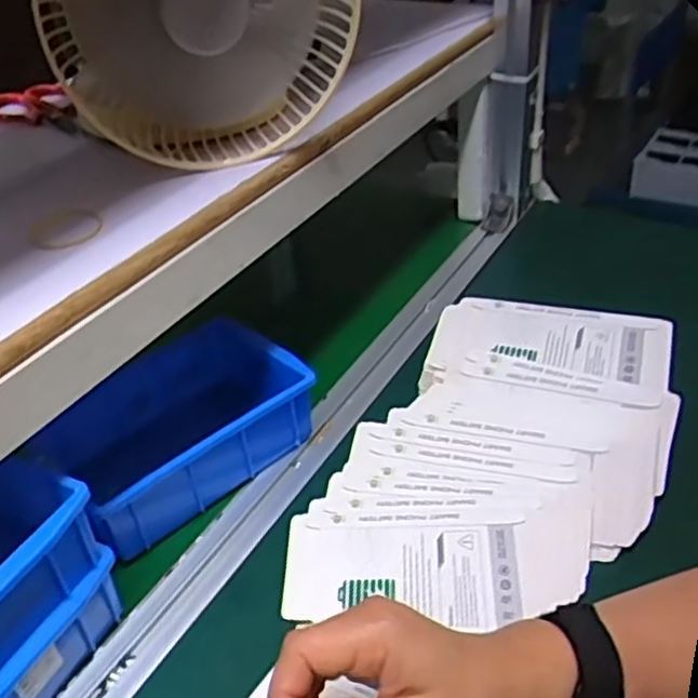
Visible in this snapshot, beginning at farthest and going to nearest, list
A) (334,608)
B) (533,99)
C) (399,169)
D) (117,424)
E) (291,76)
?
(399,169), (533,99), (117,424), (291,76), (334,608)

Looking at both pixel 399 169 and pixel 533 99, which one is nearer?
pixel 533 99

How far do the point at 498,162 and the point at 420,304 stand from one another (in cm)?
21.3

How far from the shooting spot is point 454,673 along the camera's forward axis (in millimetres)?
330

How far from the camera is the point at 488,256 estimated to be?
0.845m

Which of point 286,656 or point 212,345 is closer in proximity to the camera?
point 286,656

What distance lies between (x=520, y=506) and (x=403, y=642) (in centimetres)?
19.7

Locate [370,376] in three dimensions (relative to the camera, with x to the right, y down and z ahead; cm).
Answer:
(1.9, 2.5, 67.7)

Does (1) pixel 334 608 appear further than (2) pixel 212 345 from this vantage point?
No

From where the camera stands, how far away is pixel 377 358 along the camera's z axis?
0.701 m

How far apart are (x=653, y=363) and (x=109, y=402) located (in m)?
0.437

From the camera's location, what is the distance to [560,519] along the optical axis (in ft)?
1.644

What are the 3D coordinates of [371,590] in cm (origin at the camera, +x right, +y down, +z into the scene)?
(1.4, 15.8, 48.2)

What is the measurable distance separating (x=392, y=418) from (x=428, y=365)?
0.225 ft

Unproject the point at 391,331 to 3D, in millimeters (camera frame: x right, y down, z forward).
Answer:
(43, -18, 736)

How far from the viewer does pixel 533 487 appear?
513 millimetres

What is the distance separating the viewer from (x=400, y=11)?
83.2 cm

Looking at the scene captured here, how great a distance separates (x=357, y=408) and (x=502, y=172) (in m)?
0.384

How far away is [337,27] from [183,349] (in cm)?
28.6

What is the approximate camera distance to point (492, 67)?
767mm

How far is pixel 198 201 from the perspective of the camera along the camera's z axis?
49.5 cm

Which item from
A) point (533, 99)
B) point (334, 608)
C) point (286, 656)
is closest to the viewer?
point (286, 656)

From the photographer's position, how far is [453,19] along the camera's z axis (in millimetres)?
753
